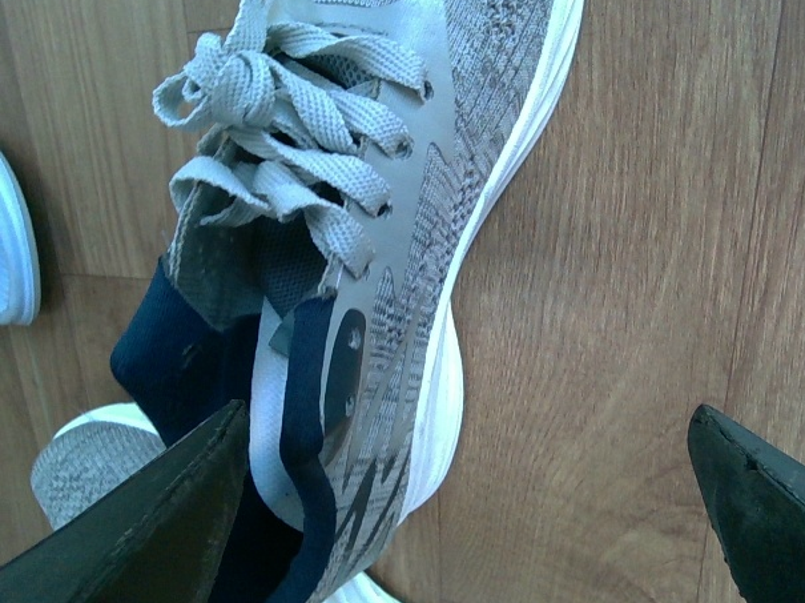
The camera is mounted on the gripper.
Operator: Camera view: the grey sneaker @ <374, 108> left or right of the gripper? Tell me briefly.
Robot: My answer: left.
Operator: Does the TCP fall short of the grey sneaker @ <374, 108> after 0.089 m along its heading? (Y/N)
Robot: N.
Operator: Am I supposed to move up or down in my camera frame to point at the grey sneaker @ <374, 108>? Tell me briefly.
Robot: In the picture, up.
